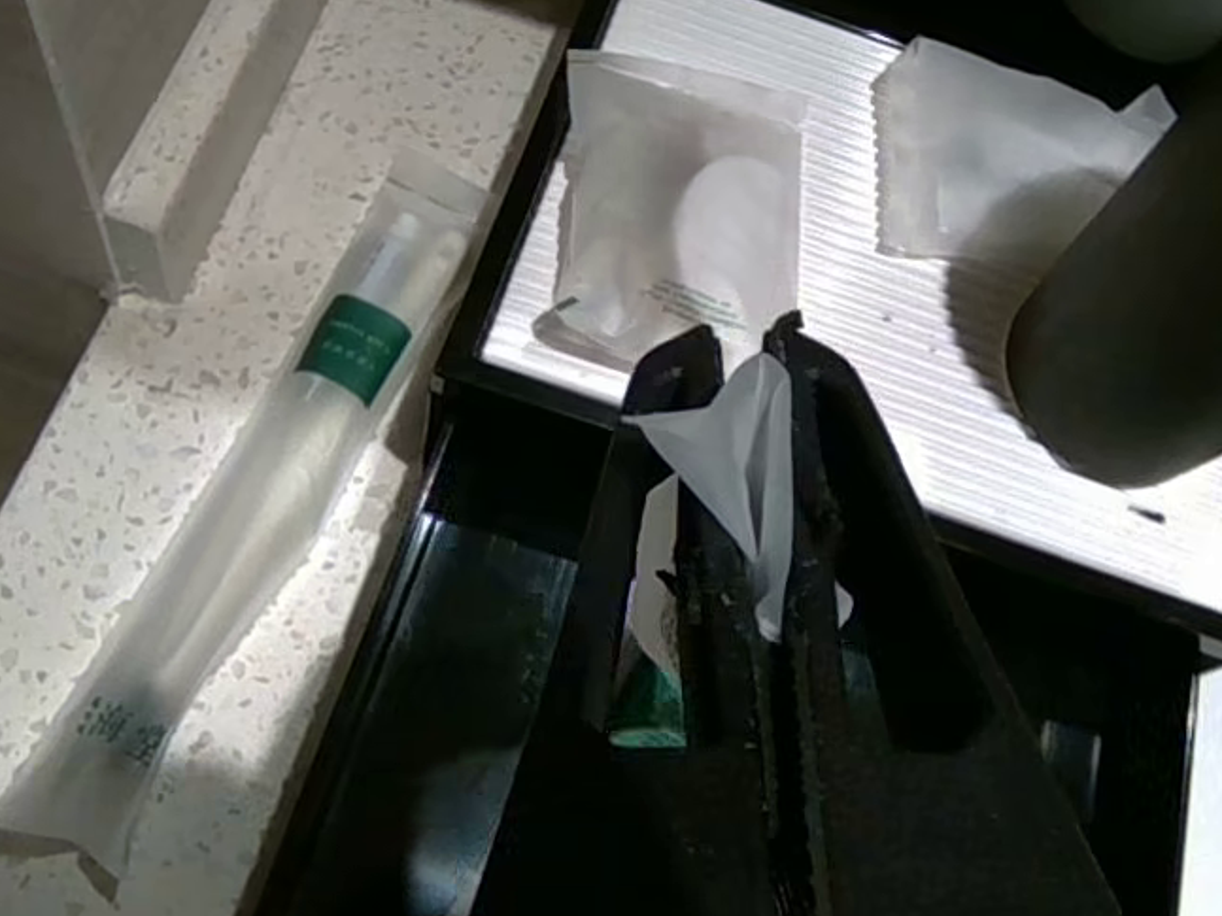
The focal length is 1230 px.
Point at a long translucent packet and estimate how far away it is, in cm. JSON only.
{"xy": [80, 790], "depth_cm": 27.9}
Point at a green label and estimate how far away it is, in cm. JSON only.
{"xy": [357, 337], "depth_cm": 34.6}
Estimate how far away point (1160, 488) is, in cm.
32.1
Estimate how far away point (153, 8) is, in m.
0.312
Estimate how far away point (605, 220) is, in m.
0.301
